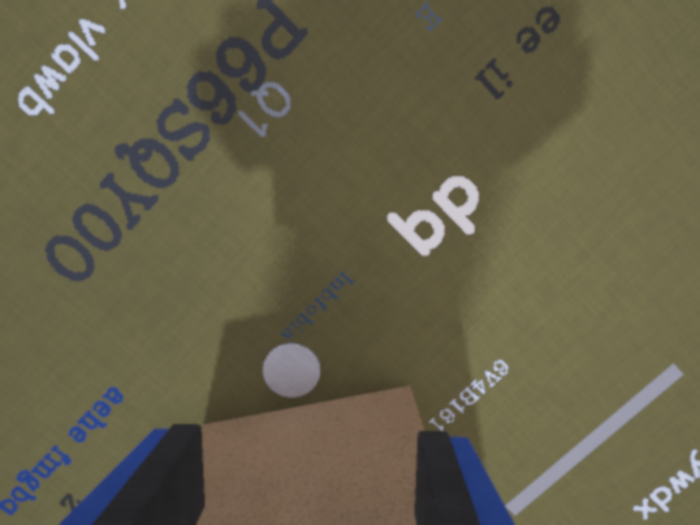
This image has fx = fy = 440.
In this image, the depth of the coin at (291, 369) is roughly 17.9 centimetres.
A straight line from point (673, 37) to point (617, 326) would be 10.9 centimetres long.
Straight-line distance, the coin at (291, 369) to point (525, 401): 9.9 centimetres.
The camera is separated from point (617, 326) by 18.0 centimetres.
Depth-wise, of point (673, 37) and point (688, 520), the nearer is point (673, 37).
Relative to the camera, point (525, 401) sits at a depth of 18.5 centimetres.
A string stretched from point (32, 373) to point (209, 172) would measure 11.1 centimetres.
